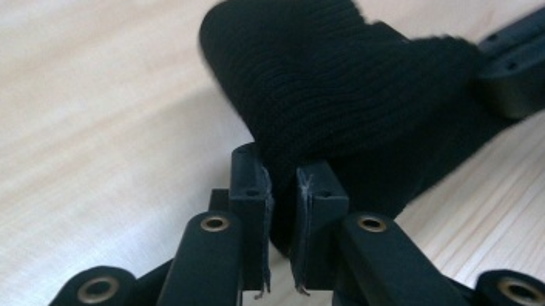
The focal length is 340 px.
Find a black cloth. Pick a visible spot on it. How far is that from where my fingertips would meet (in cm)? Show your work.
Where the fingertips would meet: pixel (271, 183), depth ~ 11.4 cm
Black cloth: pixel (349, 95), depth ~ 9.2 cm
Ahead = object depth - fingertip depth = 9.2 - 11.4 = -2.2 cm
Right of the fingertips ~ 2.0 cm
Down from the fingertips ~ -2.6 cm
Distance = sqrt(ahead**2 + right**2 + down**2) = sqrt((-2.2)**2 + 2.0**2 + (-2.6)**2) = 3.9 cm
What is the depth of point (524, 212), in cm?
13.9
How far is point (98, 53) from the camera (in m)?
0.193
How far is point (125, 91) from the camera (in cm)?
17.6
